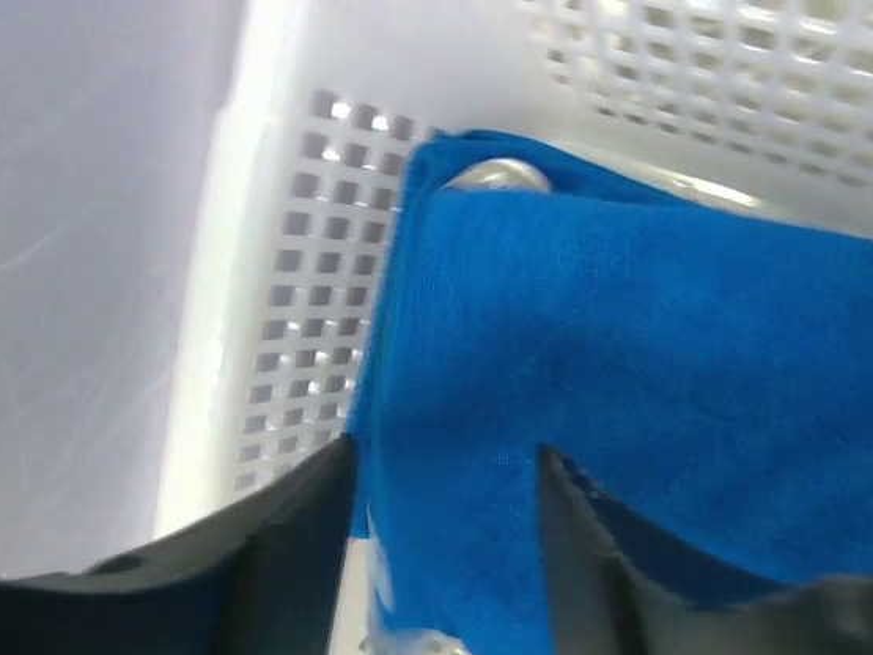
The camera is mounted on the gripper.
(1) What's the sideways correction so the jaws line up with the blue towel @ x=760, y=381? Measure in millimetres. No need to be exact. Positive means right.
Solution: 75
(2) Ignoring left-right and up-down, how far ahead of the fingers along the tool axis is the blue towel @ x=760, y=381? Measure in millimetres. No need to be exact.
Solution: 12
